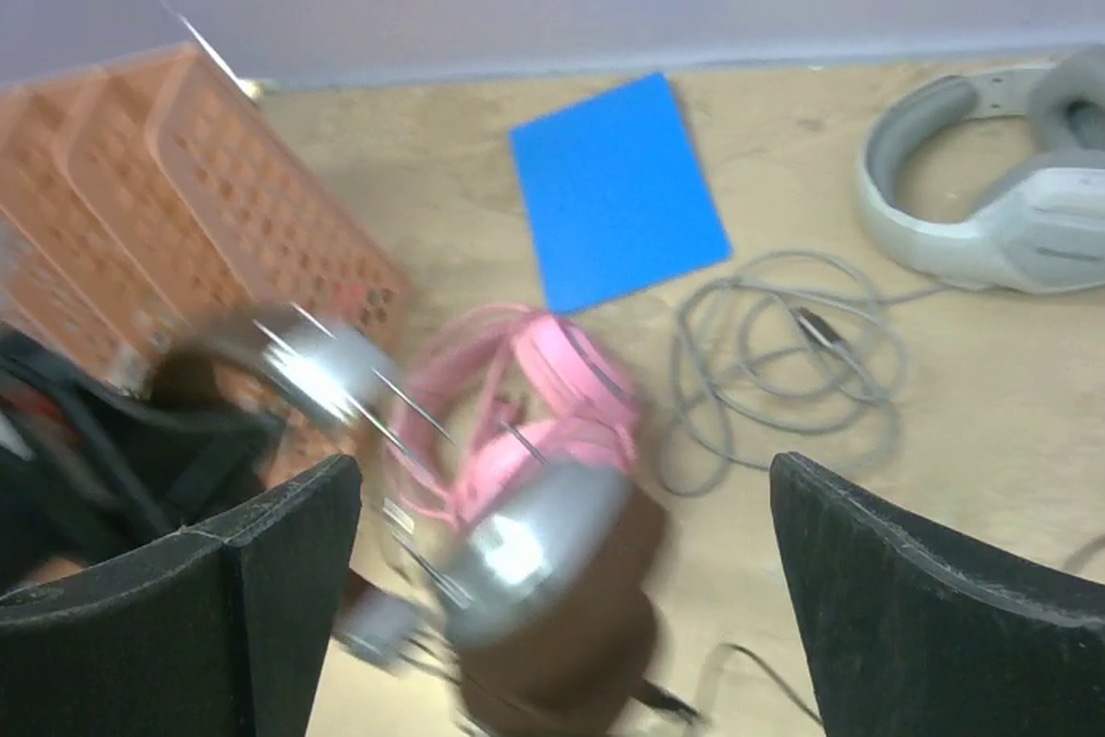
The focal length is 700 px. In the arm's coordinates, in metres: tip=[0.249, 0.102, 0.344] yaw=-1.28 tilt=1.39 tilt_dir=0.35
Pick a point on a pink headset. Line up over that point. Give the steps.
Pink headset: pixel (593, 394)
Going straight down, the gripper lands at: (648, 557)
Gap right in the image ≈ -0.066 m
Gap up in the image ≈ 0.152 m
Image right, in the arm's axes = (cos(yaw), sin(yaw)) = (cos(-1.28), sin(-1.28)) = (0.287, -0.958)
Image up, in the arm's axes = (-sin(yaw), cos(yaw)) = (0.958, 0.287)
Move = gap right * image right + gap up * image up = -0.066 * (0.287, -0.958) + 0.152 * (0.958, 0.287) = (0.127, 0.107) m
Target = tip + move = (0.249, 0.102) + (0.127, 0.107) = (0.376, 0.209) m
Length of the move = sqrt(0.127^2 + 0.107^2) = 0.166 m
Already lined up (within 0.02 m)? 0.166 >= 0.02, so no
